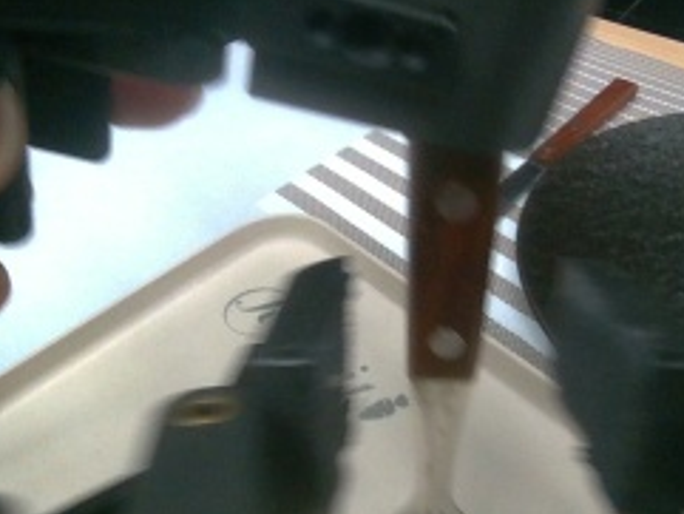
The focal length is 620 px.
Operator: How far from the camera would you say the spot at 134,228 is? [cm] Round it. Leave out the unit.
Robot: 35
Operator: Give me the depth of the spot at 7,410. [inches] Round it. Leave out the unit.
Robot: 11
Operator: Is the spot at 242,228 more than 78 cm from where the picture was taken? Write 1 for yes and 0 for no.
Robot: 0
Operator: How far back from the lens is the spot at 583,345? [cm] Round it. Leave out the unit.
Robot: 11
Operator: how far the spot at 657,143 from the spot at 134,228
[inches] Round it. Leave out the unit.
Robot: 11
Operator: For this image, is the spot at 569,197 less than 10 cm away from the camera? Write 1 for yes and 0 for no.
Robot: 0
